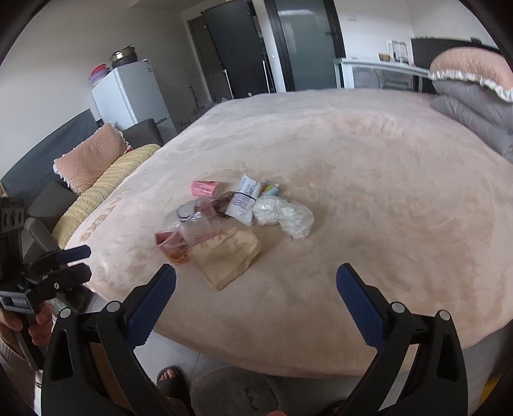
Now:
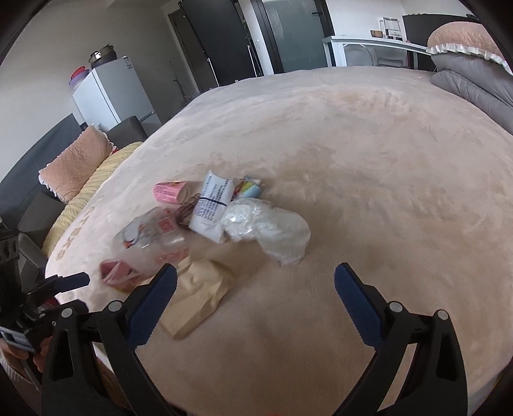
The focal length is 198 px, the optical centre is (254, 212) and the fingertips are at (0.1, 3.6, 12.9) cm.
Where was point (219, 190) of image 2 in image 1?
[251, 188]
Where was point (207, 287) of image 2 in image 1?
[245, 248]
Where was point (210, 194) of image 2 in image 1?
[244, 190]
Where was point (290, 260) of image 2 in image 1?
[300, 237]
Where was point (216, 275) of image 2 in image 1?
[254, 239]
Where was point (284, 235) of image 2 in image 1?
[299, 216]
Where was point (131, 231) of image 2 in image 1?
[186, 210]
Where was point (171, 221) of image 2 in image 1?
[211, 208]
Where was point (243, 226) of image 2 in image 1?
[268, 213]
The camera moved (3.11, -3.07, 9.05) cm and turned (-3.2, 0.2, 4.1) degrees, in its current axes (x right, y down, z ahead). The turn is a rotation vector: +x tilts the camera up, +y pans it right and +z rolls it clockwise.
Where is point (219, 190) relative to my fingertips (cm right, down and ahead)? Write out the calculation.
Same point in image 1: (251, 188)
Lens distortion: small
Without the rotation = (251, 188) rotated by (3.2, -0.2, -4.1) degrees = (248, 177)
Disparity in x = 248 − 219 = 29 px
Pixels from centre = 248 − 254 = -6 px
Depth = (focal length × move right − pixels from centre × move ahead) ÷ disparity = (198 × 3.11 − (-6) × 9.05) ÷ 29 = (615.78 − (-54.3)) ÷ 29 = 670.08 ÷ 29 = 23.1 cm
Right of the camera = (x − centre x) × depth ÷ focal length = (219 − 254) × 23.1 ÷ 198 = -4.1 cm
Down from the camera = (y − centre y) × depth ÷ focal length = (190 − 212) × 23.1 ÷ 198 = -2.6 cm
From the fingertips = (right, down, depth) − fingertips = (-4.1, -2.6, 23.1) − (0.1, 3.6, 12.9) = (-4.2, -6.2, 10.2) cm
Is that point where the fingertips would close? no
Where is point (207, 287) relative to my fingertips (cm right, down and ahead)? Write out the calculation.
Same point in image 1: (245, 248)
Lens distortion: too large to triangulate
Depth ≈ 15.4 cm
Right of the camera ≈ -3.9 cm
Down from the camera ≈ 6.3 cm
From the fingertips = (right, down, depth) − fingertips = (-3.9, 6.3, 15.4) − (0.1, 3.6, 12.9) = (-4.0, 2.7, 2.5) cm
Is that point where the fingertips would close? no
